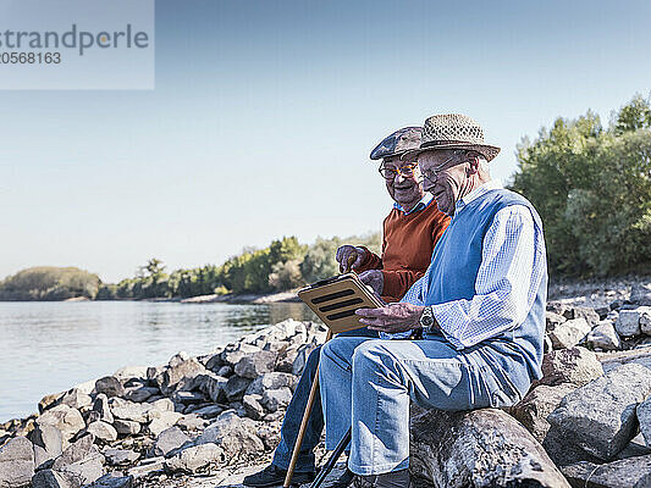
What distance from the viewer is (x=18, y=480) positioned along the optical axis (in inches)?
188

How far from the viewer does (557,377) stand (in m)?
3.46

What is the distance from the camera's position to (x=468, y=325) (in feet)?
7.83

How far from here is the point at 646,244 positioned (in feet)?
84.8

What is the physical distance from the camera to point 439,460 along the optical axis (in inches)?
102

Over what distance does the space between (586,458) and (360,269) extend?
176 centimetres

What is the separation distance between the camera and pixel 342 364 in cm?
297

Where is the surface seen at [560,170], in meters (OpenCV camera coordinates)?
(10.92, -3.44, 29.70)

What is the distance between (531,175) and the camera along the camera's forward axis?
30.9 m

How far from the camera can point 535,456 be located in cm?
214

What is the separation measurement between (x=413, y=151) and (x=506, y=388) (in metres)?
1.25

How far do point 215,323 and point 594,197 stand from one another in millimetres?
16560

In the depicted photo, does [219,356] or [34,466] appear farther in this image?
[219,356]

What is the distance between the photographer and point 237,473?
391cm

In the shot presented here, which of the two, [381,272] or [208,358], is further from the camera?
[208,358]

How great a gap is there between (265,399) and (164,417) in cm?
118

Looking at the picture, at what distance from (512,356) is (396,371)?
1.54ft

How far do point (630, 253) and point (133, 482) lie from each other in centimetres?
2603

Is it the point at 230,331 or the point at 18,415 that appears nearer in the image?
the point at 18,415

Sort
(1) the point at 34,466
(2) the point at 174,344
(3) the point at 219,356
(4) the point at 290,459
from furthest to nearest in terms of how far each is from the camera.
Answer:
(2) the point at 174,344 → (3) the point at 219,356 → (1) the point at 34,466 → (4) the point at 290,459

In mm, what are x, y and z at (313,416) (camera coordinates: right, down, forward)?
(-67, 946, 3515)

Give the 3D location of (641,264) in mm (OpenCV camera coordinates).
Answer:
(13146, 838, 26438)

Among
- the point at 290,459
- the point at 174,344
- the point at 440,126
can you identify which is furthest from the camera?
the point at 174,344
